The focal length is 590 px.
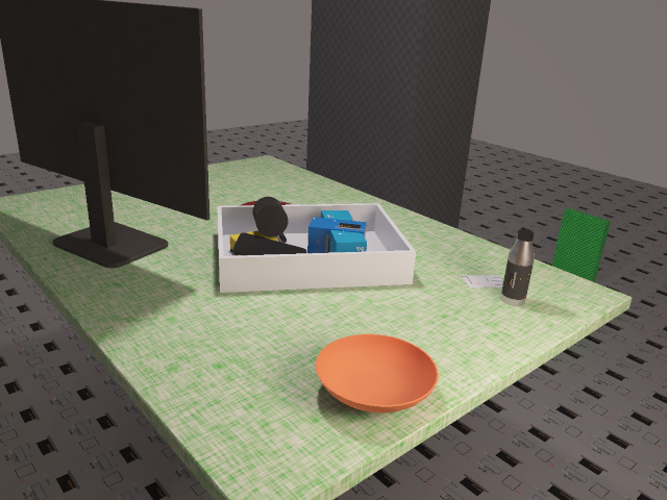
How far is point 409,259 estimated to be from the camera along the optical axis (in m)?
1.22

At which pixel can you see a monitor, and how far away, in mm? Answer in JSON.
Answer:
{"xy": [110, 109], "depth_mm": 1196}

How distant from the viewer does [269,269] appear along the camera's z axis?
1.17 meters

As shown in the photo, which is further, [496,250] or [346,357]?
[496,250]

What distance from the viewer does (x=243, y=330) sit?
104.3 centimetres

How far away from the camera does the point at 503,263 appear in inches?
53.88

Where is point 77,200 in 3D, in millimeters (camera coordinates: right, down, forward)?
(-699, -135, 1609)

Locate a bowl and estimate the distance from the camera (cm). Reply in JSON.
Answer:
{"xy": [376, 372], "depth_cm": 94.1}

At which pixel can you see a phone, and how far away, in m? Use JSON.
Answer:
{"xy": [263, 246], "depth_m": 1.287}

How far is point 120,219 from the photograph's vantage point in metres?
1.50

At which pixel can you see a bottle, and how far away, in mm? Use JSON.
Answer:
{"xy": [518, 270], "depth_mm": 1146}

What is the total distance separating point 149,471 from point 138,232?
2.673 feet

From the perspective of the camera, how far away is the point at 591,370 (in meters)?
2.39

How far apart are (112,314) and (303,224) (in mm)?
538

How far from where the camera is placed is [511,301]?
1.18m

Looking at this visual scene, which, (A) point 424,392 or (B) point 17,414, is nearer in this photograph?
(A) point 424,392

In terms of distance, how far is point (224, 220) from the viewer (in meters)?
1.42

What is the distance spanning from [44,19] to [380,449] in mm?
1087

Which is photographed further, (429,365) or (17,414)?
(17,414)

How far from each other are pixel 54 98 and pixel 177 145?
14.79 inches

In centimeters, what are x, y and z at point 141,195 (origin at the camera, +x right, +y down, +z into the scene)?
(-40.2, -11.4, 123.0)
